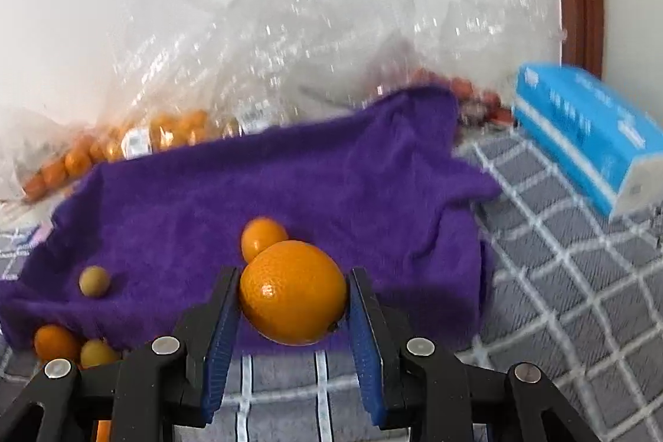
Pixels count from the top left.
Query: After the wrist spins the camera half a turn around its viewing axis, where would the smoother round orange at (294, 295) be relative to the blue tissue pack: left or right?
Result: right
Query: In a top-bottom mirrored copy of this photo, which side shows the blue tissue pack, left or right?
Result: right
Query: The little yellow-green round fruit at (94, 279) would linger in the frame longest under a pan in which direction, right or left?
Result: left
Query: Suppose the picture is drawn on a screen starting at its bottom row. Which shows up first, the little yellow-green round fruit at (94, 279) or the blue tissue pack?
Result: the little yellow-green round fruit
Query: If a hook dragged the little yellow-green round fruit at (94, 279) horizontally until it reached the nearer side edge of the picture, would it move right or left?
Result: left
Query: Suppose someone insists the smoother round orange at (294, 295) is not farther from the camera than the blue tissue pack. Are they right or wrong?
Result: right
